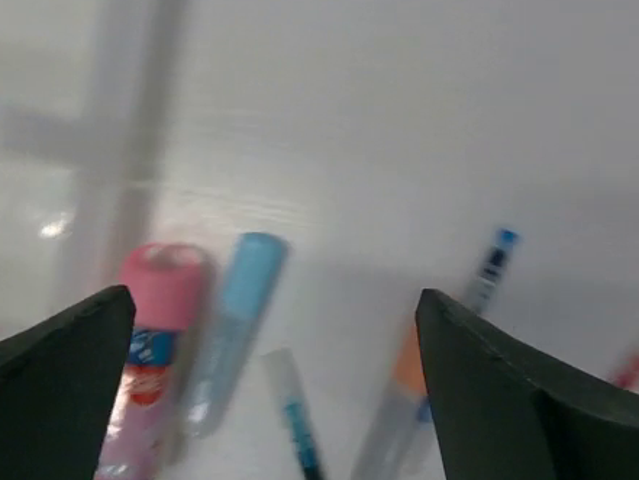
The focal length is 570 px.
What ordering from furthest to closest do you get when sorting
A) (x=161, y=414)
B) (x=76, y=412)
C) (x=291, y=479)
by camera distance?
(x=291, y=479), (x=161, y=414), (x=76, y=412)

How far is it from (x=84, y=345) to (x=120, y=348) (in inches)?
1.01

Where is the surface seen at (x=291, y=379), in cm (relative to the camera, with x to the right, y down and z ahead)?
(-1.6, 7.7, 31.8)

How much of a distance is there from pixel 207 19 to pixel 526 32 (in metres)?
0.177

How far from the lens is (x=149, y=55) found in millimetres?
325

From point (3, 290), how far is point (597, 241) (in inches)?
13.31

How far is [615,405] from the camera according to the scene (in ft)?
0.254

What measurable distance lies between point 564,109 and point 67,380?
283 mm

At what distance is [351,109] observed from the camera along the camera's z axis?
0.315 metres

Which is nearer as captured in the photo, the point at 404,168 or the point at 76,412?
the point at 76,412

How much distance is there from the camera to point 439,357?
4.97 inches

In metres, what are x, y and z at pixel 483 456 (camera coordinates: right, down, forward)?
(0.028, 0.036, 0.097)

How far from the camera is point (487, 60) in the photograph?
0.308 meters

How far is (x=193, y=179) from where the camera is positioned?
1.058ft

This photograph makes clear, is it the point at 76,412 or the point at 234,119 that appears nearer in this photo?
the point at 76,412

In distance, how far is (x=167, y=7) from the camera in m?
0.324

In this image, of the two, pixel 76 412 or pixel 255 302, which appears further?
pixel 255 302

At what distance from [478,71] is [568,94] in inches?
1.90

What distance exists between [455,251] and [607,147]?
0.096m

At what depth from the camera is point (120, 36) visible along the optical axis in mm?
288

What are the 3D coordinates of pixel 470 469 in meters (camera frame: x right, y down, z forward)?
(0.027, 0.041, 0.104)

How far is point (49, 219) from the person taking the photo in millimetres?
330

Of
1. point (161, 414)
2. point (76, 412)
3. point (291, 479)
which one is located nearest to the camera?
point (76, 412)
